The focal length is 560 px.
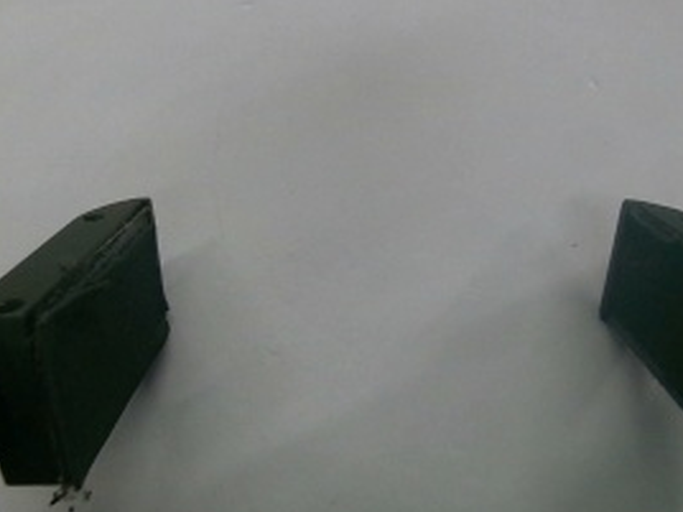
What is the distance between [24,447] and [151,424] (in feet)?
0.101

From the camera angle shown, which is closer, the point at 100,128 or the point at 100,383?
the point at 100,383

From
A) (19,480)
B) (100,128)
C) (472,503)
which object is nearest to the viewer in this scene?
(19,480)

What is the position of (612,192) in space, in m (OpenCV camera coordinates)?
(0.057, -0.013, 0.114)

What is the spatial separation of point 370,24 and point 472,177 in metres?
0.047

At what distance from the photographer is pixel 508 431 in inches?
3.77

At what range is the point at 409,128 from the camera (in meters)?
0.120

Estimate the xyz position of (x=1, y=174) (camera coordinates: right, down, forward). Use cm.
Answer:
(-7.0, -1.7, 11.4)

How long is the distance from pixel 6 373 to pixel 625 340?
91 mm

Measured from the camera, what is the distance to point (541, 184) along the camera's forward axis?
11.5cm

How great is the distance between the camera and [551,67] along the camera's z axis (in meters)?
0.127

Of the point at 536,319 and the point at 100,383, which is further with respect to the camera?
the point at 536,319

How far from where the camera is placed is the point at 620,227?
89 mm

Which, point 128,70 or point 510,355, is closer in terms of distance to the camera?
point 510,355

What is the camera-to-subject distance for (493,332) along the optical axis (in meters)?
0.103

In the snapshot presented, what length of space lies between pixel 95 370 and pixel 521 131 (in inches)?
3.77

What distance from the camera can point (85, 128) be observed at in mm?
119

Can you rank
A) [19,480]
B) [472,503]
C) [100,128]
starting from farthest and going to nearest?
[100,128] → [472,503] → [19,480]

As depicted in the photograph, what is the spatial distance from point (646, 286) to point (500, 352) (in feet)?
0.091

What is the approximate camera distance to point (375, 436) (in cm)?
9.5

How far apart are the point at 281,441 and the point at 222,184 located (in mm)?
52

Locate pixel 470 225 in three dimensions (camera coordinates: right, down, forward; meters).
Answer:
(0.026, -0.006, 0.111)

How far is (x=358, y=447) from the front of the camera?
95mm
